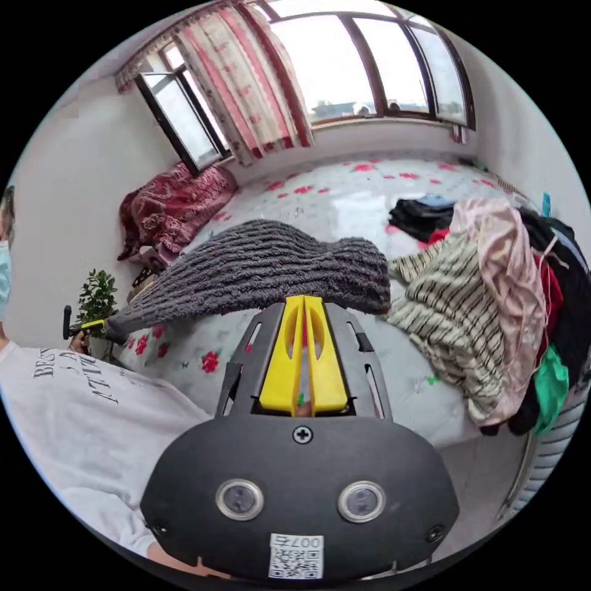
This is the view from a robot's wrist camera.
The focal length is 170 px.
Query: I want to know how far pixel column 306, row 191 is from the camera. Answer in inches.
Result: 44.5
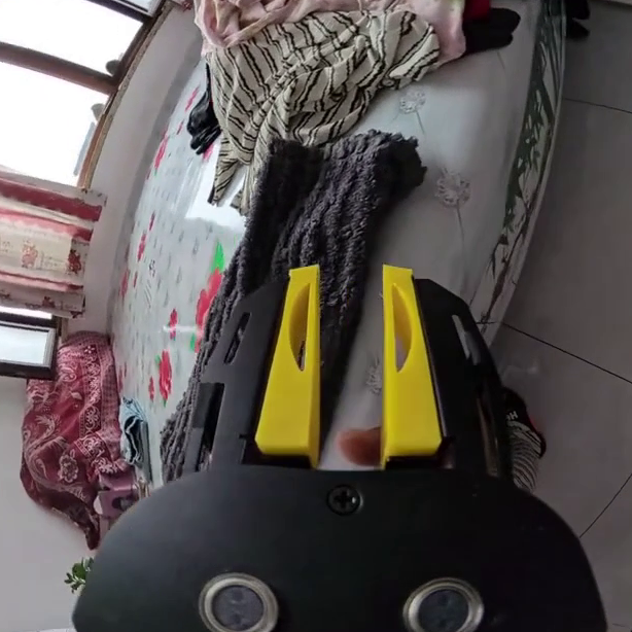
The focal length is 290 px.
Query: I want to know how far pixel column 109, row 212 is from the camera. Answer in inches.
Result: 66.1
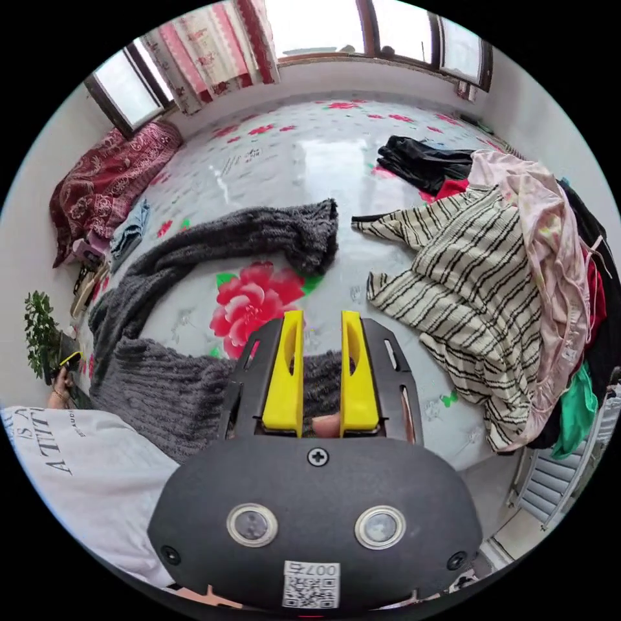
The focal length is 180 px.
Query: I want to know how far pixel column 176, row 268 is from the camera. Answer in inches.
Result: 15.8
